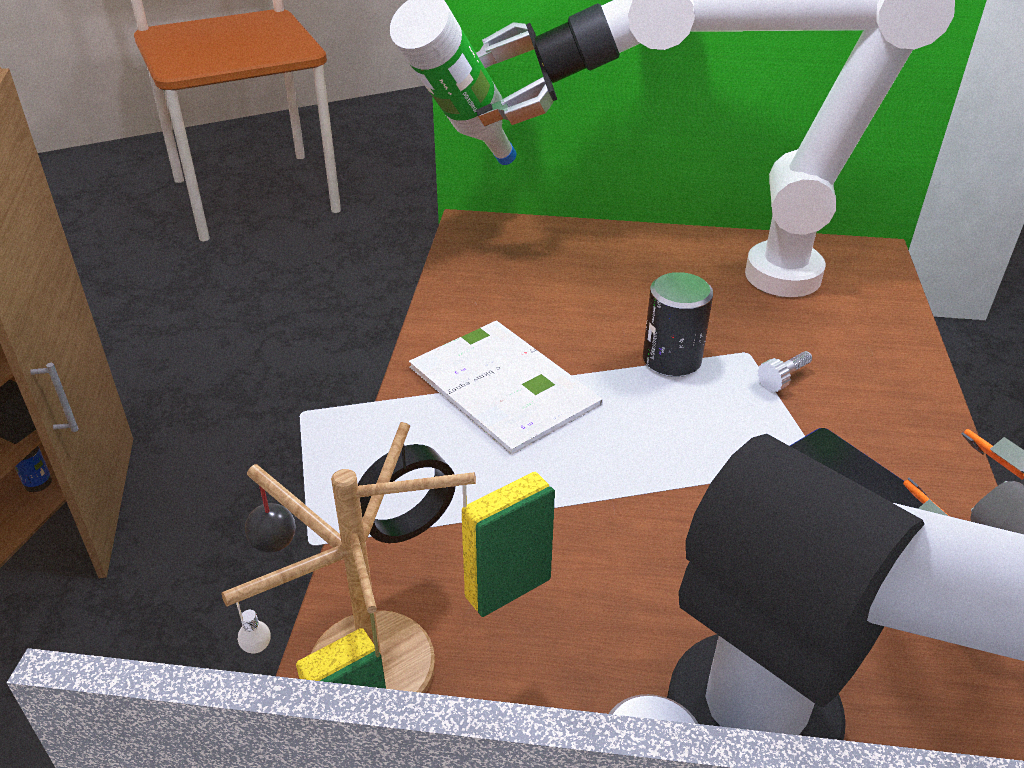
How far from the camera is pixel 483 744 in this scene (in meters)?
0.445

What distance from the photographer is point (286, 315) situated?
7.772 feet

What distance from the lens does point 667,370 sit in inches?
45.81

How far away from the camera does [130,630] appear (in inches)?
64.64

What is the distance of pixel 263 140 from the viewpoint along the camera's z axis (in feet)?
10.292

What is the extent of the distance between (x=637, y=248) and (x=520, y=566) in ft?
2.484

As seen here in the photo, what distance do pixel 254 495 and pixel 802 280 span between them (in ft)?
3.760

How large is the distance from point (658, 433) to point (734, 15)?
1.673ft

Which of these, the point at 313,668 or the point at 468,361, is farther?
the point at 468,361

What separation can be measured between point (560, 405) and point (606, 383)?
80mm

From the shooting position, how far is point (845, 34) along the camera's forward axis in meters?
1.257

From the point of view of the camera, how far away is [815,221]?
123.8cm

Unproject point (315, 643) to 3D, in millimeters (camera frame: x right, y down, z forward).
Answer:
(-180, 238, 871)

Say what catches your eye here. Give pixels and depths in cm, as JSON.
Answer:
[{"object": "sponge", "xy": [507, 542], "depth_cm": 73.0}, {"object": "book", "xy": [505, 386], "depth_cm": 114.1}]

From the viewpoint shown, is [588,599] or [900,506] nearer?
[900,506]

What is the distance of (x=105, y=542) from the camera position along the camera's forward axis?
1.742 meters

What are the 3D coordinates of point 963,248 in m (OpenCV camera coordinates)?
(1.066, -0.320, 2.247)

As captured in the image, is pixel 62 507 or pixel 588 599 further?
pixel 62 507
